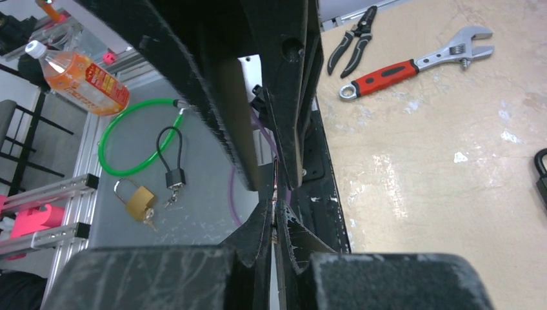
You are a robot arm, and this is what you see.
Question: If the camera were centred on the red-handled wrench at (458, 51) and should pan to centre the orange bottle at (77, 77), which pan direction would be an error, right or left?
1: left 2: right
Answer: 2

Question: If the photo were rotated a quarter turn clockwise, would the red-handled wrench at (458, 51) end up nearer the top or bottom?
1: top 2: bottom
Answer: 2

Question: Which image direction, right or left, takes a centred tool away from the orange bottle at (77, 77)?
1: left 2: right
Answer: 2

